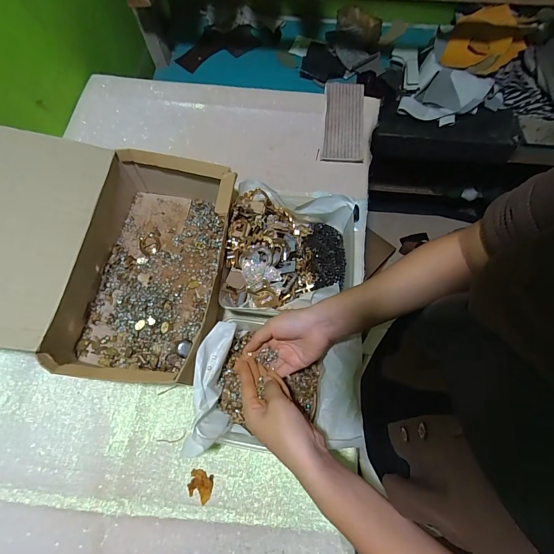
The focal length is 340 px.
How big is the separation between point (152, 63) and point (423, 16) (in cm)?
74.8

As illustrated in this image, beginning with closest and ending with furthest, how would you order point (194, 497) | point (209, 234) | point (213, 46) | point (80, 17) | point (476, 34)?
point (194, 497), point (209, 234), point (80, 17), point (476, 34), point (213, 46)

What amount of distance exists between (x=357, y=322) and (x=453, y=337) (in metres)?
0.145

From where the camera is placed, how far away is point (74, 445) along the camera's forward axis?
48.8cm

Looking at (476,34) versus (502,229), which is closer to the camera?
(502,229)

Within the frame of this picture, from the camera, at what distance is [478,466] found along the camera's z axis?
0.207 metres

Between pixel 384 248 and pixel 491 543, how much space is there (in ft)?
3.753

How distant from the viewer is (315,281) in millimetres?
518

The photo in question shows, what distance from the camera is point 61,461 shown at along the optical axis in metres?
0.479

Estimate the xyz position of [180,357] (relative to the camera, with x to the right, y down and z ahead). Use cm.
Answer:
(-14.8, 12.5, 52.2)

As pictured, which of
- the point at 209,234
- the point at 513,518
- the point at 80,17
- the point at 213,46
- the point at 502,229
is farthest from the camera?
the point at 213,46

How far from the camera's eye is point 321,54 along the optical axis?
0.881 meters

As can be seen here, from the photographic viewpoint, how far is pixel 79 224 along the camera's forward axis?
1.636 feet

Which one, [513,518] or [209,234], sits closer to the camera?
[513,518]

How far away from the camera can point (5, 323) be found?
0.437 m

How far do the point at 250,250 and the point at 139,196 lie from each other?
27.1cm

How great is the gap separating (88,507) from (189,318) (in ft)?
0.915

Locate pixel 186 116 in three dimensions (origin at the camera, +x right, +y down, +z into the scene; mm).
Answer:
(-184, -327, 691)

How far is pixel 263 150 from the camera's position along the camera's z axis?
0.654 metres

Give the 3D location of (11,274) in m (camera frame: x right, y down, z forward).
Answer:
(-0.354, -0.003, 0.462)

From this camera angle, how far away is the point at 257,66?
35.86 inches

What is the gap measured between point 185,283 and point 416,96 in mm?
709

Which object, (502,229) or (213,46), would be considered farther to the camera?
(213,46)
